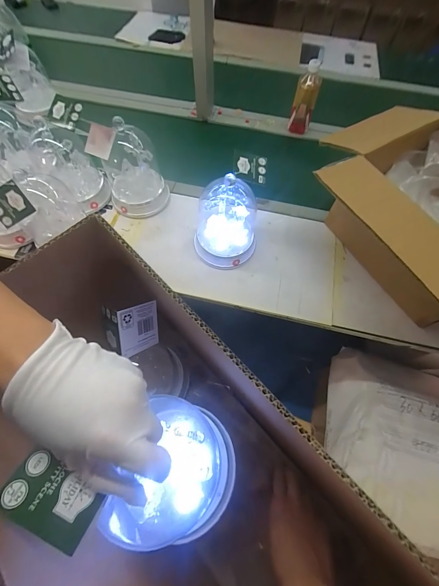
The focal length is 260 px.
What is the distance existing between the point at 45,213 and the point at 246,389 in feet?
1.963

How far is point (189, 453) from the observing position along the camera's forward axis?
326 mm

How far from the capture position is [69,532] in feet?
0.603

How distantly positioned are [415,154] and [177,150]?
0.800 m

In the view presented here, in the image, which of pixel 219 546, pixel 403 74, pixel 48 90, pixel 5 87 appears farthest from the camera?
pixel 403 74

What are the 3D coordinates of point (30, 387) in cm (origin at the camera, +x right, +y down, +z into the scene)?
(-12.7, 6.3, 17.3)

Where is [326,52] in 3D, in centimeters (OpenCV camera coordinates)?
(45.7, -102.1, 110.0)

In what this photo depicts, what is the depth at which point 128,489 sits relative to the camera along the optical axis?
0.189 meters

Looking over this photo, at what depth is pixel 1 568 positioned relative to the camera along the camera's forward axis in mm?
170

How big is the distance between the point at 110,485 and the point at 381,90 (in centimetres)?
148.1

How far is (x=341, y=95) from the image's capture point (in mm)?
1052

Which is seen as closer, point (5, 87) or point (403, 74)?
point (5, 87)

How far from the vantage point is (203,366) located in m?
0.513

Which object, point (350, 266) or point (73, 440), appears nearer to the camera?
point (73, 440)

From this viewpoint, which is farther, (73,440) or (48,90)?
(48,90)

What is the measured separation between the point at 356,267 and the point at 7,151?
3.083 ft

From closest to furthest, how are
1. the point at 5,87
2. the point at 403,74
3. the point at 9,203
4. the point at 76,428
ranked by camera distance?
the point at 76,428
the point at 9,203
the point at 5,87
the point at 403,74

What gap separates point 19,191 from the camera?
0.475 metres

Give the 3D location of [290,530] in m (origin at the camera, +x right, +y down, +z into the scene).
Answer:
(0.087, 0.290, 0.317)

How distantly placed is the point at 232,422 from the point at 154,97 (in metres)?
1.046

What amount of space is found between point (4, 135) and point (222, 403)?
84.4 cm

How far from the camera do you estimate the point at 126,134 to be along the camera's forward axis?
0.565 m

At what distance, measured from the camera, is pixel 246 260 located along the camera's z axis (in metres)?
0.636
